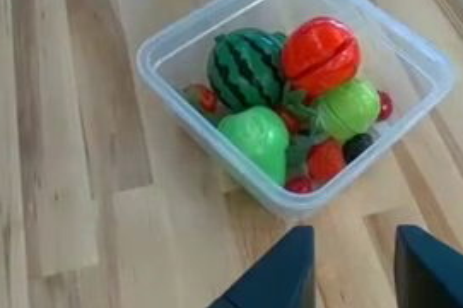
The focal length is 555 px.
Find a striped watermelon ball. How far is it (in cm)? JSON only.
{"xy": [248, 62], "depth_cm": 39.3}
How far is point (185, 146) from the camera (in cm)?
41.8
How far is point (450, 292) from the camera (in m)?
0.075
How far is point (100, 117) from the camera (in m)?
0.425
